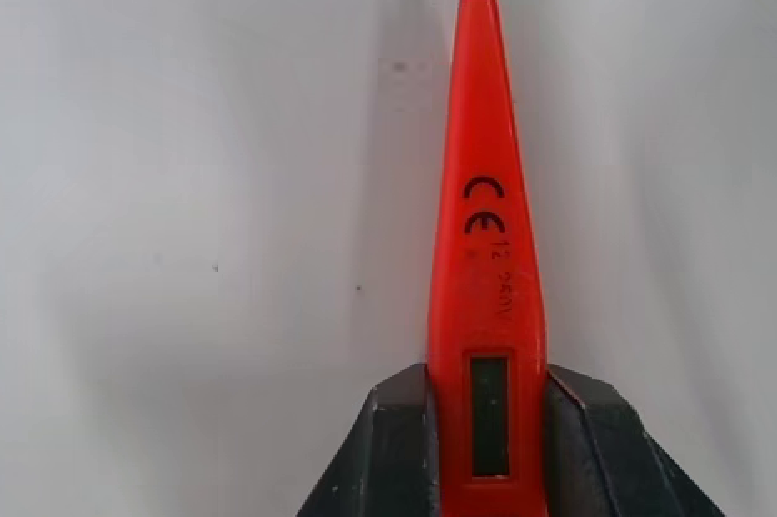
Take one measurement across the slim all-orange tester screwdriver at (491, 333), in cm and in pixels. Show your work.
True span ≈ 1.6 cm
Opposite edges: (427, 335), (543, 333)
Apparent span = sqrt((543 - 427)^2 + (335 - 333)^2) = 116 px
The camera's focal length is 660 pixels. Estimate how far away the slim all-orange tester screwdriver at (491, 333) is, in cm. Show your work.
Distance from the camera = focal length * true span / apparent span = 660 * 1.6 / 116 = 9.1 cm
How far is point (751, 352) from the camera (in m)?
0.10
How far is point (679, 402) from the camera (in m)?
0.10
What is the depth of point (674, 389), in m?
0.10
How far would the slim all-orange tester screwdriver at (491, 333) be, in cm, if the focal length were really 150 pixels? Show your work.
Distance from the camera = focal length * true span / apparent span = 150 * 1.6 / 116 = 2.1 cm
